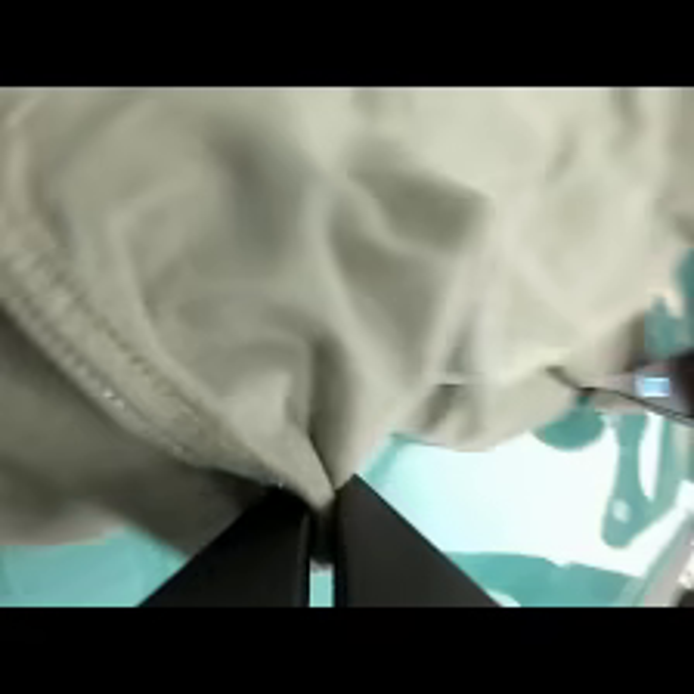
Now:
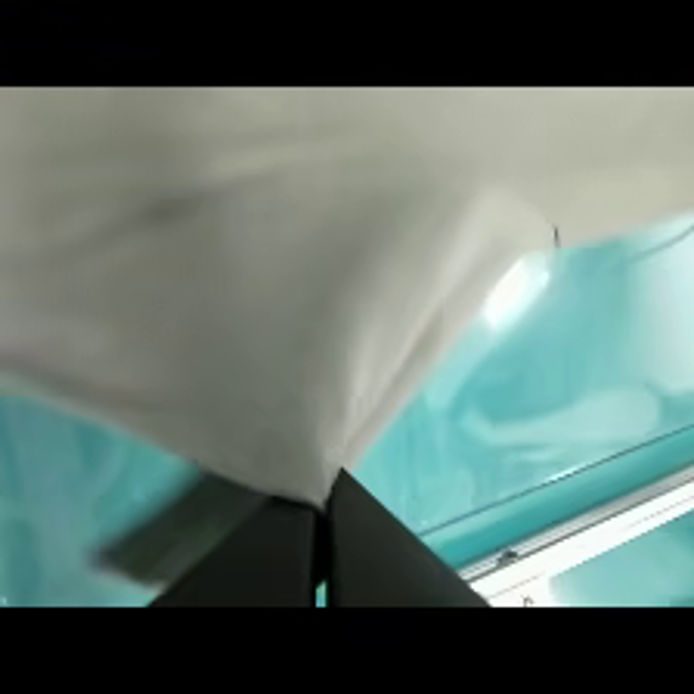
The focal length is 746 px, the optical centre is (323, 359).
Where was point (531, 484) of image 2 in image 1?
out of view
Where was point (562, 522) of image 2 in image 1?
out of view
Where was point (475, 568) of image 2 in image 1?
out of view
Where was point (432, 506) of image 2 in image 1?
out of view
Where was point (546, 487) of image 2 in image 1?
out of view
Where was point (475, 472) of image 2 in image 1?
out of view
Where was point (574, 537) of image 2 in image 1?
out of view
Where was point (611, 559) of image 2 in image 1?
out of view
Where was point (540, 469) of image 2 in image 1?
out of view
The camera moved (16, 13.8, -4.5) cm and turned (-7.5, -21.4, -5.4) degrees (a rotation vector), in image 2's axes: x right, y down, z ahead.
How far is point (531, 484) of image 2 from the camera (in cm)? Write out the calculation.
Match in image 1: out of view, so can't triangulate
Estimated depth ≈ 44.9 cm
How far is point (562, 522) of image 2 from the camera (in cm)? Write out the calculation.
Match in image 1: out of view, so can't triangulate
Estimated depth ≈ 46.8 cm
